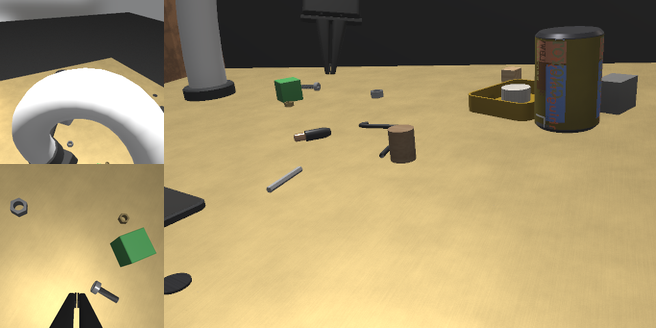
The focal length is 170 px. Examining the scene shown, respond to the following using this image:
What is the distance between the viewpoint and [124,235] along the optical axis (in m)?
0.195

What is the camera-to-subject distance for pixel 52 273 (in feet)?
0.665

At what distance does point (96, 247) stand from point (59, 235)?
52 mm

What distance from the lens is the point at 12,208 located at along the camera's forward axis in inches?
7.99

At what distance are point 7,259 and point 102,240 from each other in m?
0.122

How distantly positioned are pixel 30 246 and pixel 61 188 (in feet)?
0.302

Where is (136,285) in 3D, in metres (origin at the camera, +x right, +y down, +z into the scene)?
(0.070, 0.051, 0.218)

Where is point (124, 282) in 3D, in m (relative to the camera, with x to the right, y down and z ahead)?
(0.054, 0.047, 0.216)

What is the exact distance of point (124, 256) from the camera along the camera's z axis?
0.200m

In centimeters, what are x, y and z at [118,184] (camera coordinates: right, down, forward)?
(5.5, -9.1, 25.2)

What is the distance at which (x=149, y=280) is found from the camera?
0.223 m

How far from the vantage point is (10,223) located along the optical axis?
0.208 metres

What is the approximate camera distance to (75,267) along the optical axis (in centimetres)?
21.0

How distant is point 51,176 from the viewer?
0.235 meters

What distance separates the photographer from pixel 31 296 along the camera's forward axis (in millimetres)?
192
